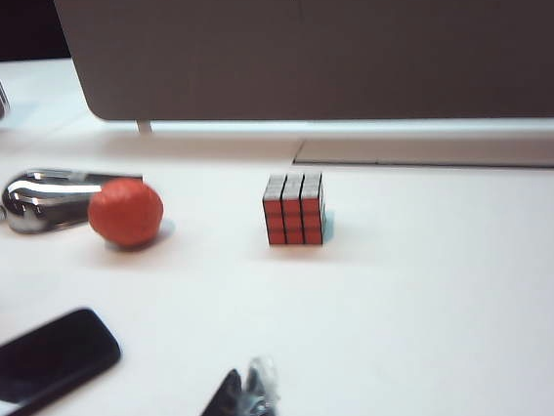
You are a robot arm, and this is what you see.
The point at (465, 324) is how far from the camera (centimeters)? approximately 34.6 centimeters
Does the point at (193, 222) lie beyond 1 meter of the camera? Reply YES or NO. NO
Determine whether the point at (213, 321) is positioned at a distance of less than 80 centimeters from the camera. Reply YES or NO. YES
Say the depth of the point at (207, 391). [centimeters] approximately 31.9 centimeters
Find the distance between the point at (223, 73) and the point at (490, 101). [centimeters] approximately 41.5 centimeters
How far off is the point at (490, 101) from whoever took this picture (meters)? approximately 0.647 meters
